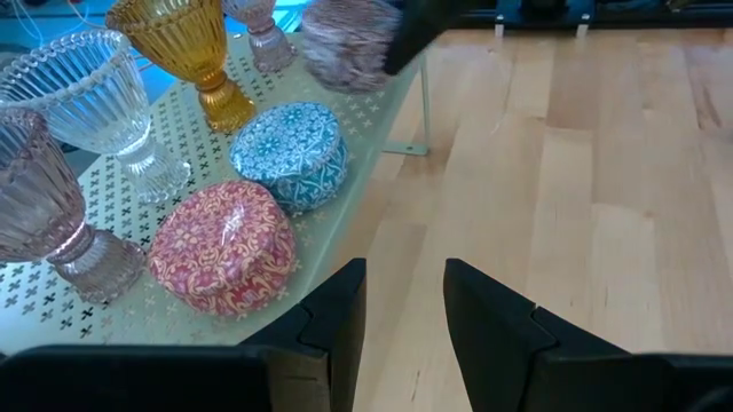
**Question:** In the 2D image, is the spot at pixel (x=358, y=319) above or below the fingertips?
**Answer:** below

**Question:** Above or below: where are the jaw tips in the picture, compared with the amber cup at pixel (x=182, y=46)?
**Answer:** below

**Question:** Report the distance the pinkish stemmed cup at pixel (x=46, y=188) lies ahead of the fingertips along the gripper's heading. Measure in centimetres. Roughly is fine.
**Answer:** approximately 5 centimetres

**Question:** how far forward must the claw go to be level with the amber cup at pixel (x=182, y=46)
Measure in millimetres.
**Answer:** approximately 153 millimetres

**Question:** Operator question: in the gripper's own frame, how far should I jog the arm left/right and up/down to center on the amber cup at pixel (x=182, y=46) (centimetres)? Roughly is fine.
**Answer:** 13 centimetres to the left and 7 centimetres up

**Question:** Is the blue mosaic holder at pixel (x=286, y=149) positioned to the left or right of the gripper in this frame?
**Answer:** left

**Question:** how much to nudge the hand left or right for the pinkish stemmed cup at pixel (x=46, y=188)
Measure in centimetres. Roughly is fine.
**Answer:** 15 centimetres to the left

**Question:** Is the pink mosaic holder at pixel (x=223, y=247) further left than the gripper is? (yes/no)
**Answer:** yes

